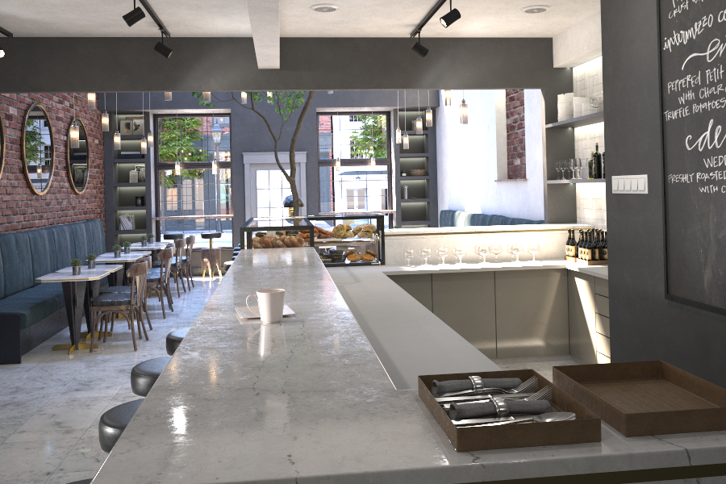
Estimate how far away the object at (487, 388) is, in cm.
132.9
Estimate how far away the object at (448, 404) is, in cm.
129.8
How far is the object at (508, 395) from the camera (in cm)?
126.3
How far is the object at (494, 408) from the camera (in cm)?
126.2
